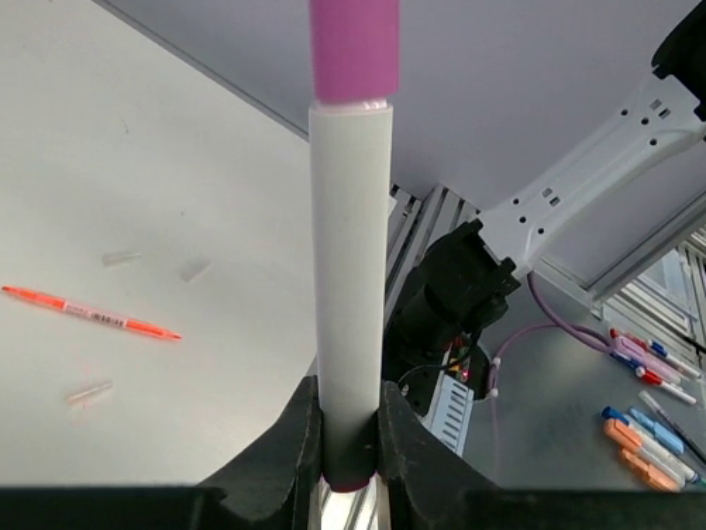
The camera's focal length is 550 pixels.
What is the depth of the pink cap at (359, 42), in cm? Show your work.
Physical size ~ 1.1 cm
Edge pixels: (312, 42), (398, 42)
Size in pixels = 398 - 312 = 86 px
Distance from the camera = focal length * physical size / size in pixels = 550 * 1.1 / 86 = 7.0 cm
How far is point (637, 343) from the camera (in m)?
0.809
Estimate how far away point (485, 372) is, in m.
0.627
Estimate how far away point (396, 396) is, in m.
0.128
